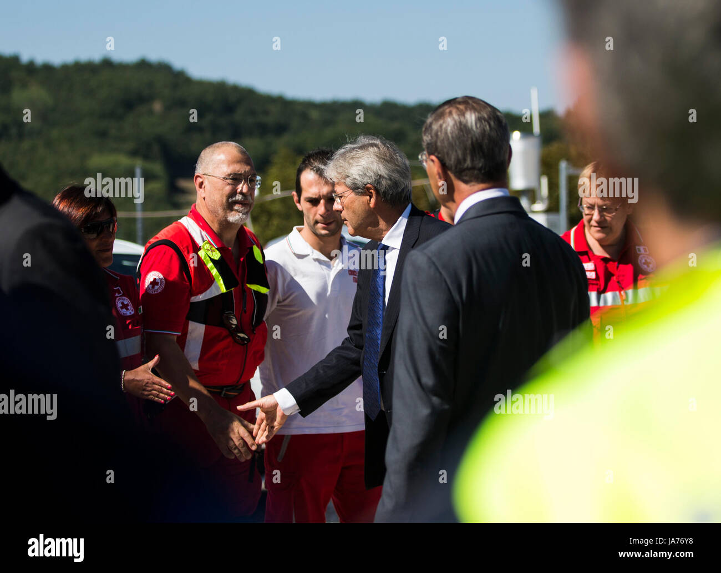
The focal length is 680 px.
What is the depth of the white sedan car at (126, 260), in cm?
566.4
